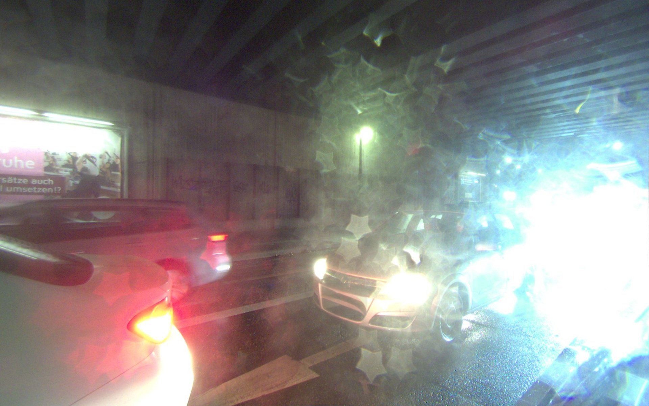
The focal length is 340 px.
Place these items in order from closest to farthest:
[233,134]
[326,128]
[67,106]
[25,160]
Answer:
1. [25,160]
2. [67,106]
3. [233,134]
4. [326,128]

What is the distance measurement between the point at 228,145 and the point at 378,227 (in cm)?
836

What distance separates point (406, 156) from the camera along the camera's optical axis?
1935 cm

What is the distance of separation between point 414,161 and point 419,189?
1.74 metres

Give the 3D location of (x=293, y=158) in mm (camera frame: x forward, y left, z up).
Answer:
(13835, 1109, 1617)

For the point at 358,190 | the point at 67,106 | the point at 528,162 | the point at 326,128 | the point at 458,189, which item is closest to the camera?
the point at 67,106

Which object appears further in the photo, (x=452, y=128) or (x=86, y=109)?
(x=452, y=128)

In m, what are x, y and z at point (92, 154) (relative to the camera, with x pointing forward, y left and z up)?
(9.13, 6.20, 1.17)

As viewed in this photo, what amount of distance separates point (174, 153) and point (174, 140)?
15.2 inches

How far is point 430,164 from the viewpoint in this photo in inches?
835

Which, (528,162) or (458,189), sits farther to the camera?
(528,162)

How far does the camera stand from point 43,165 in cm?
846

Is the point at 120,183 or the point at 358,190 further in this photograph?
the point at 358,190

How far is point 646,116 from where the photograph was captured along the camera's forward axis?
1523cm

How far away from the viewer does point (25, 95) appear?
828cm

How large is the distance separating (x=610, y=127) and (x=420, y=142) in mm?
9361

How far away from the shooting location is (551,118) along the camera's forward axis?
51.9 ft

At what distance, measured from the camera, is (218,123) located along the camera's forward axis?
11662 millimetres

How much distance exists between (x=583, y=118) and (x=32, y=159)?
68.6 feet

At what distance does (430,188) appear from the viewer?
835 inches

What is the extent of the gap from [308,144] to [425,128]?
831 cm

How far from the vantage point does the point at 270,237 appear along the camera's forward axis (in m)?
11.1

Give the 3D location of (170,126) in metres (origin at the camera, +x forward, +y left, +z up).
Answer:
(10.58, 4.73, 2.21)
